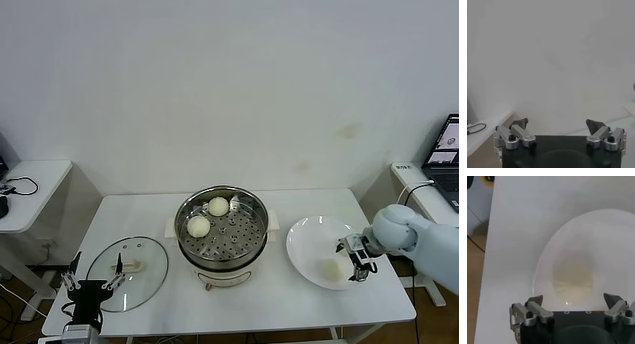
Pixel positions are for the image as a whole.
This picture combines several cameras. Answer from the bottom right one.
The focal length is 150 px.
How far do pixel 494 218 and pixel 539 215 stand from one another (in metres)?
0.08

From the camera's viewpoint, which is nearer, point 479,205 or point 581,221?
point 581,221

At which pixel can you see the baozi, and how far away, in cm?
(573, 278), 30.3 cm

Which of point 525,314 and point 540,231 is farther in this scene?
point 540,231

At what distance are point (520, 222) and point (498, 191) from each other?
0.222ft

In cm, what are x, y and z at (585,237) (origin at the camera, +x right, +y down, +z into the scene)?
(6.8, -4.4, 29.7)

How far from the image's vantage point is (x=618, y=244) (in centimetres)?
30.5

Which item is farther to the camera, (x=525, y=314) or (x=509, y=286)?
(x=509, y=286)

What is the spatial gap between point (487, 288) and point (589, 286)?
0.657ft

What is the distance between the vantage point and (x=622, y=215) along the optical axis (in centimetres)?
28.9

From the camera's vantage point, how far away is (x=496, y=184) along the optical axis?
29.0 centimetres

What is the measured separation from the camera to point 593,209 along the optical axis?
0.31 m

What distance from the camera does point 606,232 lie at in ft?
0.98

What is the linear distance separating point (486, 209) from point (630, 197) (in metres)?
0.70

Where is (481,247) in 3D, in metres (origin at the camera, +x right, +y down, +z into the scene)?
(-0.423, -0.076, 0.971)

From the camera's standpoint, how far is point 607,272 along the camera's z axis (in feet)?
1.01

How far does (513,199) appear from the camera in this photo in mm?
293

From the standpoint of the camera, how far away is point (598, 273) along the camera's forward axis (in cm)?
30.7
